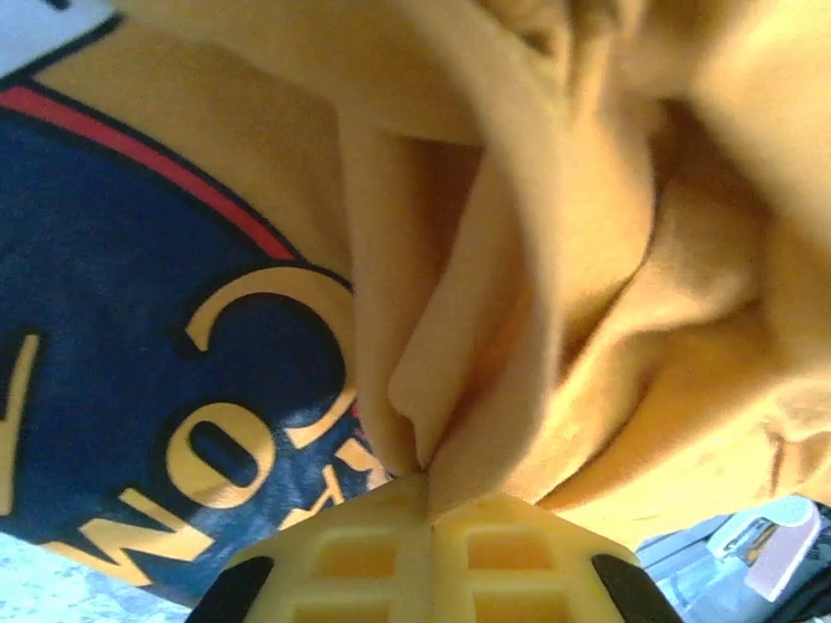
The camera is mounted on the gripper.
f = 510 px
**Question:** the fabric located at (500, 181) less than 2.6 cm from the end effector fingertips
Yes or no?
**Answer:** No

